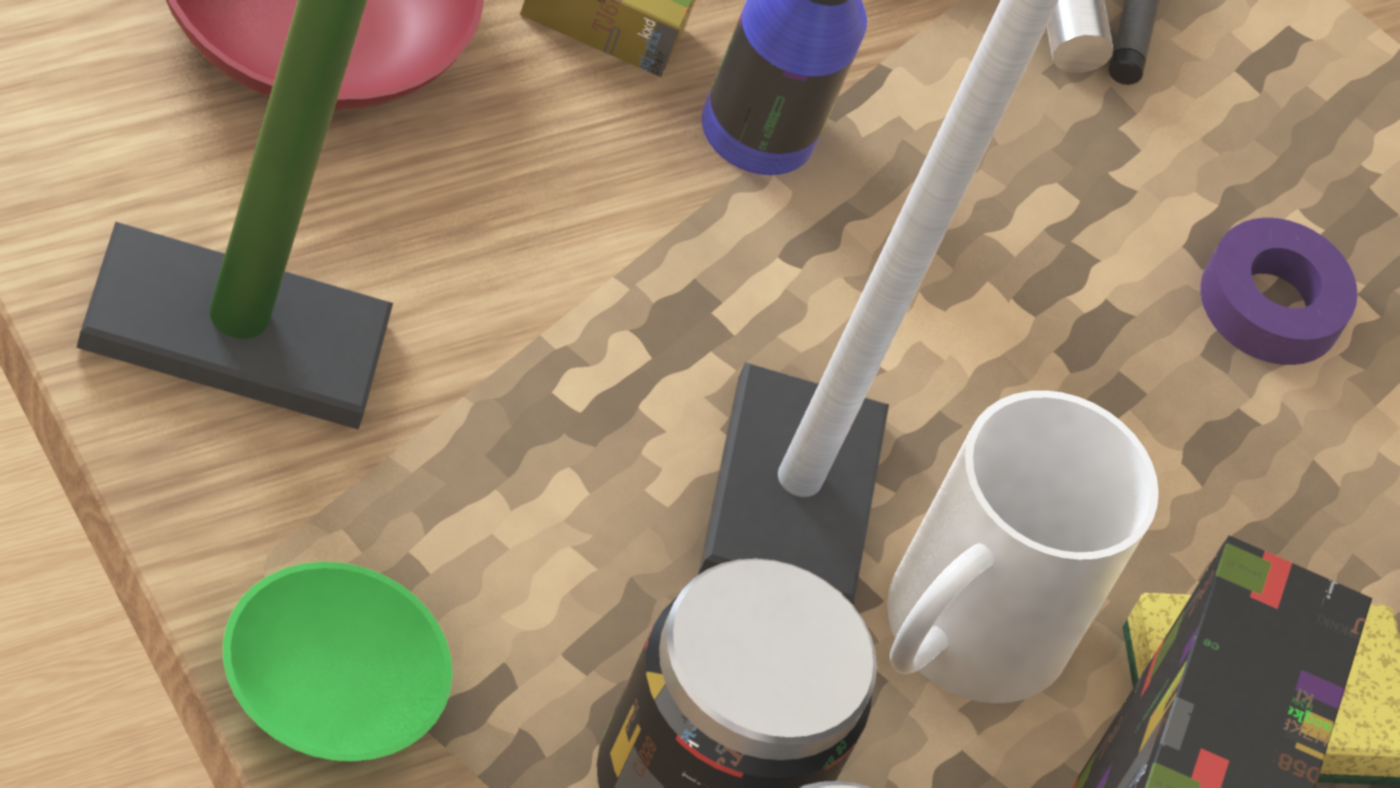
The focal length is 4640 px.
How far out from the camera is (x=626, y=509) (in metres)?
1.849

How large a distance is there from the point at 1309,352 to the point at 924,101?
0.653 ft

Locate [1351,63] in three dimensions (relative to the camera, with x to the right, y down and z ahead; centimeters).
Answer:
(29.4, -14.9, 209.2)

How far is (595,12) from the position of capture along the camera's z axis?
6.452 feet

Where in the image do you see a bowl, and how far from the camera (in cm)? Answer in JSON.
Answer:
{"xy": [337, 661], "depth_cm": 176.9}

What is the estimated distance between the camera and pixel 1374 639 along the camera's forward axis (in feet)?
6.148

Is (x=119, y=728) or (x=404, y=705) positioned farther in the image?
(x=119, y=728)

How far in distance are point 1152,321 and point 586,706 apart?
33.6 centimetres

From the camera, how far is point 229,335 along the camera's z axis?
182.9cm

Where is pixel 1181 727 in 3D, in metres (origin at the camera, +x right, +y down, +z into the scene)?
(0.168, 0.117, 1.621)

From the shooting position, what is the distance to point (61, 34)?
1915 mm

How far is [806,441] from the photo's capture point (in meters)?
1.830

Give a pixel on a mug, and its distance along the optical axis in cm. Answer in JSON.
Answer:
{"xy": [1002, 583], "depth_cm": 177.7}

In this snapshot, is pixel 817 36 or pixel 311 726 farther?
pixel 817 36

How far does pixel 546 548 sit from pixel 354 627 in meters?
0.092

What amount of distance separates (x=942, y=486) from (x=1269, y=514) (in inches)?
7.54

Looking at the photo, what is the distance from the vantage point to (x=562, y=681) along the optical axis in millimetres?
1794

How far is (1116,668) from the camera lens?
1865 mm

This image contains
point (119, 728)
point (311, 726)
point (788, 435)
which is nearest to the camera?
point (311, 726)
